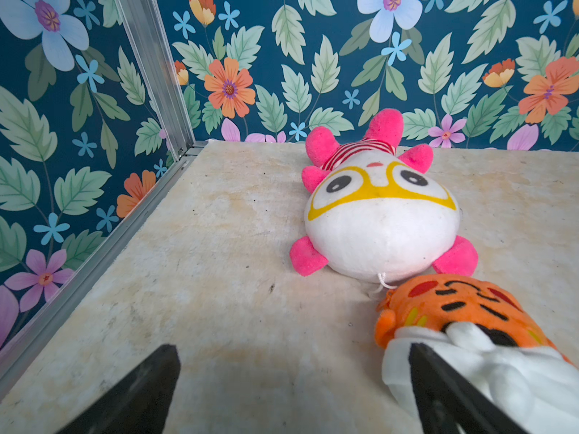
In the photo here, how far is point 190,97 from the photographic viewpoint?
44.1cm

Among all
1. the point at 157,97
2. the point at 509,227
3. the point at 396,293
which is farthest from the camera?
the point at 157,97

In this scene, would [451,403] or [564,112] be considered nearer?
[451,403]

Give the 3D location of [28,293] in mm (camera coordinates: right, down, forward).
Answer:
(-270, 75, 261)

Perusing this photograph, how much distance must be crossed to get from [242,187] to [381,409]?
0.861 feet

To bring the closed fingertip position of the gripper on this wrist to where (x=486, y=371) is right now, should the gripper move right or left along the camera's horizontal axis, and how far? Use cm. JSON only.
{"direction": "right", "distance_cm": 8.5}

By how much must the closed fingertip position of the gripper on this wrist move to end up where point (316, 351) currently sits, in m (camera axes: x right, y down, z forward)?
(0.017, 0.041, 0.081)

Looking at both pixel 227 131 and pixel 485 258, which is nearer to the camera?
pixel 485 258

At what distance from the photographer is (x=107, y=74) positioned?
0.344 metres

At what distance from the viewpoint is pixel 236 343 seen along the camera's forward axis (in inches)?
7.21

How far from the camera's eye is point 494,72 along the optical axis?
33.9 cm

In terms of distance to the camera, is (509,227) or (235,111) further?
(235,111)

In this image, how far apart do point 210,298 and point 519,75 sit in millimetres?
486

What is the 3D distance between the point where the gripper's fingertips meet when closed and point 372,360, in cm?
10.2

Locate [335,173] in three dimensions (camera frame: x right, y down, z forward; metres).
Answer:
(0.042, -0.037, 0.220)

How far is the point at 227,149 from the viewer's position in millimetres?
413

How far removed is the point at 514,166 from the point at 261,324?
1.346 ft

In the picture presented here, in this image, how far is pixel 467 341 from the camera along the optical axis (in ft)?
0.381

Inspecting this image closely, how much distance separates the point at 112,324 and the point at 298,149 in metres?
0.318

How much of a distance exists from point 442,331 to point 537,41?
41.1 centimetres

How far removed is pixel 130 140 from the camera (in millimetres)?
381

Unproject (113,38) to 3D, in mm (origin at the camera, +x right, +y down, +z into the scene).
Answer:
(-245, -235, 351)

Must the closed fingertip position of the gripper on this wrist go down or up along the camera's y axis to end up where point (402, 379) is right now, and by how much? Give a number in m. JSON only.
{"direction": "down", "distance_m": 0.029}

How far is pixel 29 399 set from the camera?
0.545ft

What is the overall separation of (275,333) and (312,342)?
0.028 metres

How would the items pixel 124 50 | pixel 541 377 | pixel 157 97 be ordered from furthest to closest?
pixel 157 97 > pixel 124 50 > pixel 541 377

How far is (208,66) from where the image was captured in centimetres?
40.4
